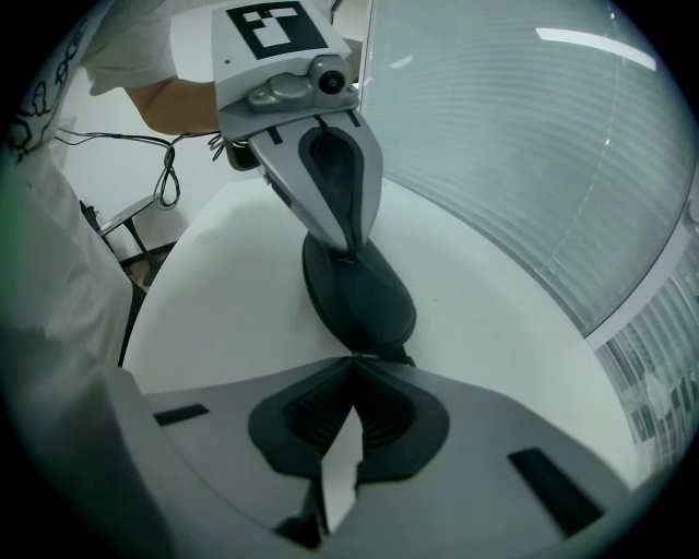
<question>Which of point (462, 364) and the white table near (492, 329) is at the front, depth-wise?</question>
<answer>point (462, 364)</answer>
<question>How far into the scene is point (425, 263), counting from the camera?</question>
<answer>20.8 centimetres</answer>
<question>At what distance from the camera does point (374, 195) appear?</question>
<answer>11.4 centimetres</answer>
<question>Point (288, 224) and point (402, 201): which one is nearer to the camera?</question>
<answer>point (288, 224)</answer>
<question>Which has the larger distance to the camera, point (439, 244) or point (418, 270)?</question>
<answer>point (439, 244)</answer>
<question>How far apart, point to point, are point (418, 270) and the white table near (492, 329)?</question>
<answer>10.8 centimetres</answer>
